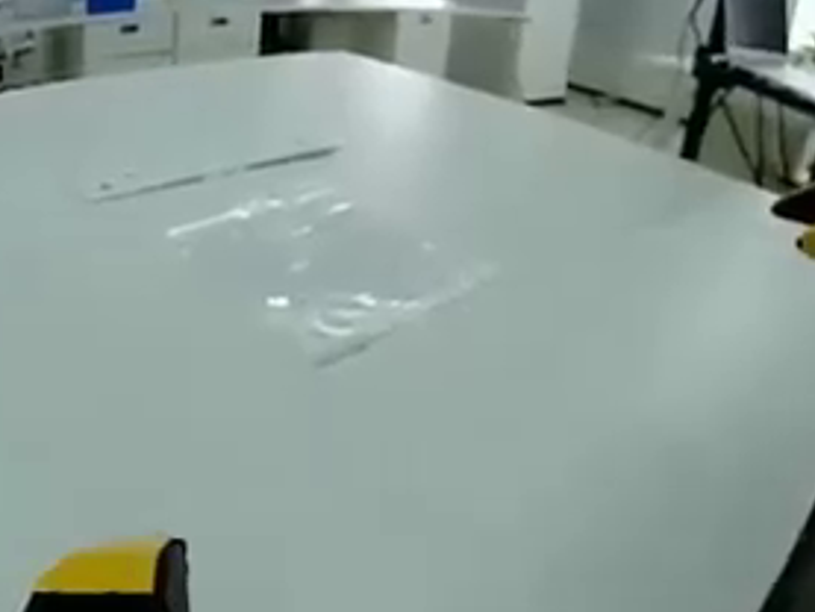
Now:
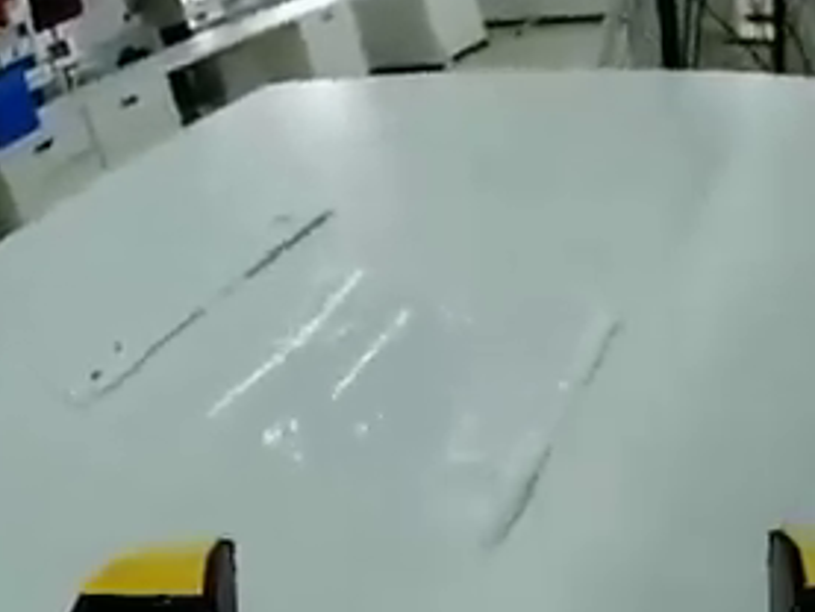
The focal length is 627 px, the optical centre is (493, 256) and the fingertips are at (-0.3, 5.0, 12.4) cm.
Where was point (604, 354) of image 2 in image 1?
[472, 293]
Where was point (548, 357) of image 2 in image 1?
[430, 278]
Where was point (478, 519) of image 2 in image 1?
[312, 349]
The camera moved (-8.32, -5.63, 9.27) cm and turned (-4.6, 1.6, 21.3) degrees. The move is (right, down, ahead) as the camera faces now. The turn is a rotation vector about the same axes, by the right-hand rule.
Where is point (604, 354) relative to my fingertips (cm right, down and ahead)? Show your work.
In image 1: (472, 293)
Lens distortion: small
With the camera's turn undone = (472, 293) rotated by (4.6, -1.6, -21.3) degrees = (461, 252)
Disparity in x = 461 - 604 = -143 px
Pixels from centre = 461 - 493 = -32 px
Depth = (focal length * move right - pixels from centre * move ahead) / disparity = (627 * (-8.32) - (-32) * 9.27) / (-143) = (-5216.64 - (-296.64)) / (-143) = -4920 / (-143) = 34.4 cm
Right of the camera ~ 6.2 cm
Down from the camera ~ 5.5 cm
From the fingertips = (right, down, depth) - fingertips = (6.2, 5.5, 34.4) - (-0.3, 5.0, 12.4) = (6.5, 0.5, 22.0) cm
Between the fingers? no
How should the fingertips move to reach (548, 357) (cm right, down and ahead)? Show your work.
In image 1: (430, 278)
Lens distortion: small
With the camera's turn undone = (430, 278) rotated by (4.6, -1.6, -21.3) degrees = (416, 253)
Disparity in x = 416 - 548 = -132 px
Pixels from centre = 416 - 493 = -77 px
Depth = (focal length * move right - pixels from centre * move ahead) / disparity = (627 * (-8.32) - (-77) * 9.27) / (-132) = (-5216.64 - (-713.79)) / (-132) = -4502.85 / (-132) = 34.1 cm
Right of the camera = (x - centre x) * depth / focal length = (548 - 493) * 34.1 / 627 = 3.0 cm
Down from the camera = (y - centre y) * depth / focal length = (357 - 256) * 34.1 / 627 = 5.5 cm
From the fingertips = (right, down, depth) - fingertips = (3.0, 5.5, 34.1) - (-0.3, 5.0, 12.4) = (3.3, 0.5, 21.7) cm
Between the fingers? no
